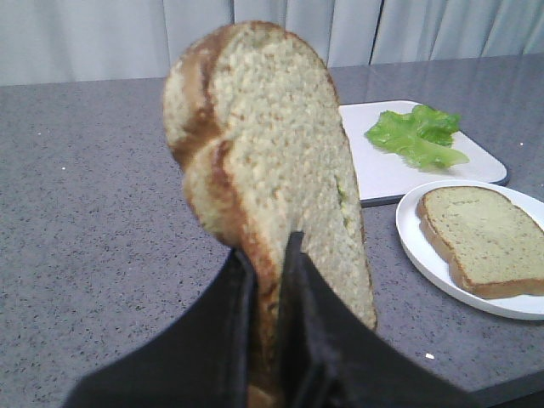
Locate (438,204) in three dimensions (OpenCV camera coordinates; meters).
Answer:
(0.172, 0.020, 0.436)

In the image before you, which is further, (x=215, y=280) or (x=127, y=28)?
(x=127, y=28)

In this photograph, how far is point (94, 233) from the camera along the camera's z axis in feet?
1.345

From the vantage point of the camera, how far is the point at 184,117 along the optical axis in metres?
0.111

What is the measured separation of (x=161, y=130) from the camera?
58.4 centimetres

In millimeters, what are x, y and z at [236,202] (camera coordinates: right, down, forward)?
(-9, 5, 108)

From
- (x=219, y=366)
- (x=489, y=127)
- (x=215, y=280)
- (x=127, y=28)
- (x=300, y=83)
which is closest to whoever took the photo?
(x=219, y=366)

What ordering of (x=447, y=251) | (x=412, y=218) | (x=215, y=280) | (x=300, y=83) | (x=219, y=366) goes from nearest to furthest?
(x=219, y=366) < (x=215, y=280) < (x=300, y=83) < (x=447, y=251) < (x=412, y=218)

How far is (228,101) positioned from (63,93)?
2.131 ft

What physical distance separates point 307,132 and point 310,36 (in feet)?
2.269

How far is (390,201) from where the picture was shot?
0.467 m

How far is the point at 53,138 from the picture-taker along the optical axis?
55.5 cm

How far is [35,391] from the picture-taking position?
282 millimetres

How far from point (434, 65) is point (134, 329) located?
2.535 ft

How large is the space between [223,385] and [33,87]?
2.466 feet

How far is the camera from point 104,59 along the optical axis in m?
0.703

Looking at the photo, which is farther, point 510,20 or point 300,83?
point 510,20

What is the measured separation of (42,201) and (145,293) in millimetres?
181

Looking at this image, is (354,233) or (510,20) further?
(510,20)

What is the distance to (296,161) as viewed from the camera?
134mm

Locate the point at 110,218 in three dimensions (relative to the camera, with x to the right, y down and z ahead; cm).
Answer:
(-16.6, 3.4, 42.9)

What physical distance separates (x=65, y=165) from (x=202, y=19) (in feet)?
1.144

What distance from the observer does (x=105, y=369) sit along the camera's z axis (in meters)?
0.060
